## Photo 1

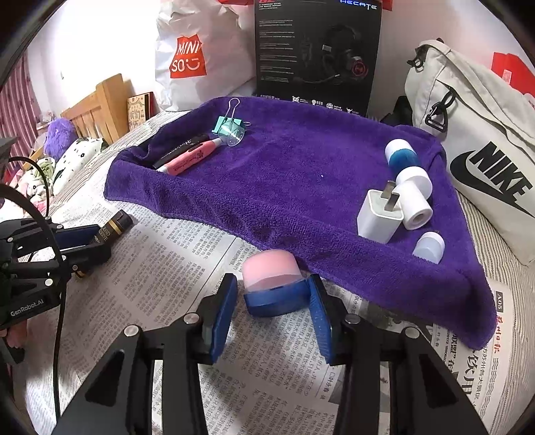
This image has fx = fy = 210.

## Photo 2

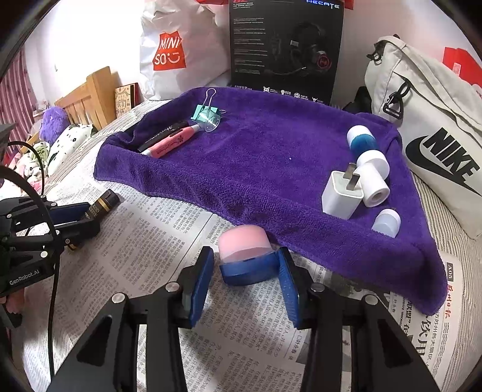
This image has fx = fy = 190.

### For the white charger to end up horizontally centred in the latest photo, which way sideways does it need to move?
left

